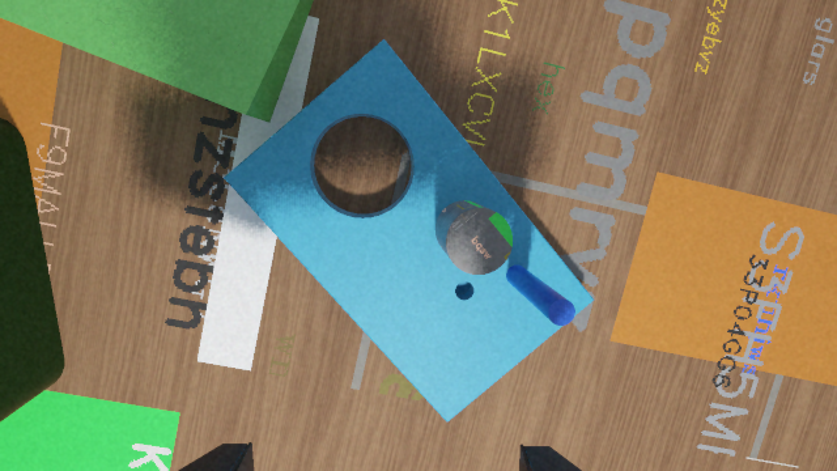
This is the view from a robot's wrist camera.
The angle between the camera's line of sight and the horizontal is 80 degrees.
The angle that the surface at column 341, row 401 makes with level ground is 0 degrees.
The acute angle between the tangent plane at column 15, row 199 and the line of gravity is 0 degrees.
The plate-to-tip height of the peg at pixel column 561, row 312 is 2 in.
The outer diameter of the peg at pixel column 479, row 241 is 1 in.
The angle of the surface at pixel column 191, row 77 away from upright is 67 degrees.
